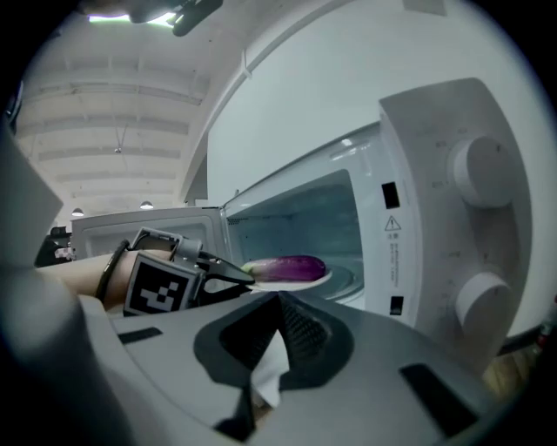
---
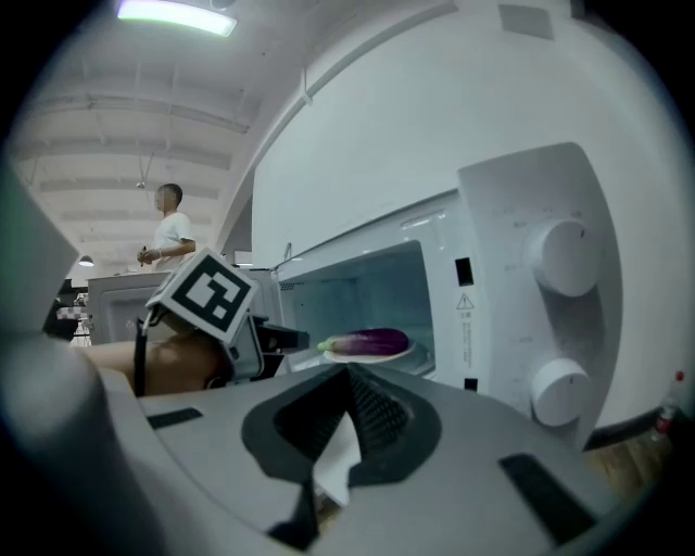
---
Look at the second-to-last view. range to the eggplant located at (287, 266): 21 centimetres.
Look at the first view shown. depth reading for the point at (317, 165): 13 centimetres.
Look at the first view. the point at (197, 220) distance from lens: 26 centimetres.
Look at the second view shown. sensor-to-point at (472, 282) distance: 10 centimetres.
